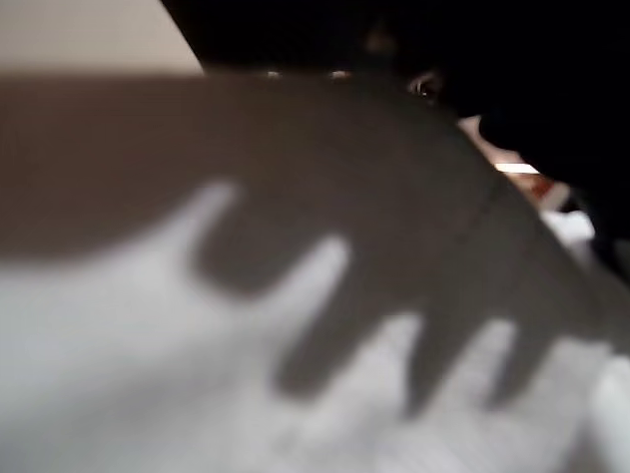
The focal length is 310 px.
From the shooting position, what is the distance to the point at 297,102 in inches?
2.68

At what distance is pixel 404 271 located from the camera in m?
0.084

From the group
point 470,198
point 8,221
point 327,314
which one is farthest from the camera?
point 470,198

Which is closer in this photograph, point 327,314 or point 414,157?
point 327,314

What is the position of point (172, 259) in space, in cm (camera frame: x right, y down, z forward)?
(-3.1, 0.5, 6.8)

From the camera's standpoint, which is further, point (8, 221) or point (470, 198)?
point (470, 198)

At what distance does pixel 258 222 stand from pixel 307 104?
0.028 metres

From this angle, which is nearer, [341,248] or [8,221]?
[8,221]

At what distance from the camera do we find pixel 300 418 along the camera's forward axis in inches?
1.73

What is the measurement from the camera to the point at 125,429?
0.039m

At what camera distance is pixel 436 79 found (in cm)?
7.4

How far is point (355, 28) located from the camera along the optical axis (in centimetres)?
8.0

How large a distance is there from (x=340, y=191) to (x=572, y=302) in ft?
0.244

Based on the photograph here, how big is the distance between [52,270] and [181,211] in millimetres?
27

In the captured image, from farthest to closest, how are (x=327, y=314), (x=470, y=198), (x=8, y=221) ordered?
1. (x=470, y=198)
2. (x=327, y=314)
3. (x=8, y=221)

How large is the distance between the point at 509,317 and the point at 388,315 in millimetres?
27

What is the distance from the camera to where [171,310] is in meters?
0.064

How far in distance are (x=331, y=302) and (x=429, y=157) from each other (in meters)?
0.059

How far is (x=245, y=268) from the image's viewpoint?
70 mm

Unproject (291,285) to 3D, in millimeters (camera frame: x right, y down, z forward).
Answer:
(-6, 12, 77)

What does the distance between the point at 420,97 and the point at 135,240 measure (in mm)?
76

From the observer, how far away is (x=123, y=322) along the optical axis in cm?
6.1

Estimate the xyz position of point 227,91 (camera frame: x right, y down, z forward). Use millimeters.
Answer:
(-17, -28, 63)
